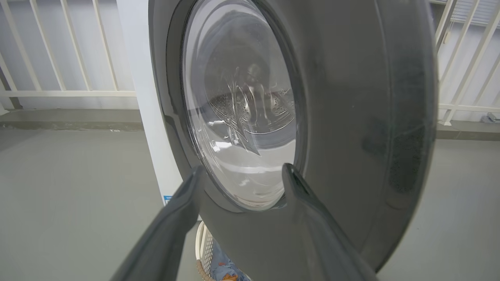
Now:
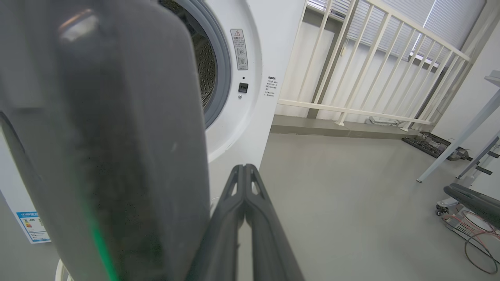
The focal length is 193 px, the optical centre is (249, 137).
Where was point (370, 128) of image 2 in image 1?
[489, 127]
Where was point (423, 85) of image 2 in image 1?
out of view
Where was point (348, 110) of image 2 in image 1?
[457, 106]
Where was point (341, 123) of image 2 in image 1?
[447, 123]
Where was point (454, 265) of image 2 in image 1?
out of view
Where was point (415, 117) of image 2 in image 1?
out of view
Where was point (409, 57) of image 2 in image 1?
out of view
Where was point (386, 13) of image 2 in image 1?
out of view
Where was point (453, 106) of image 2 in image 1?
out of view
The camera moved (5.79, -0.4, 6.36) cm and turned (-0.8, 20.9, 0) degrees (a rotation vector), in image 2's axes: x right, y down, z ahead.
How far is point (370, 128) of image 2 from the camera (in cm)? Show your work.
Match in image 1: (489, 127)
Lens distortion: too large to triangulate
Depth by eye ≈ 183.0 cm
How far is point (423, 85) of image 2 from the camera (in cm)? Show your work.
Match in image 1: out of view, so can't triangulate
Depth by eye ≈ 184.5 cm
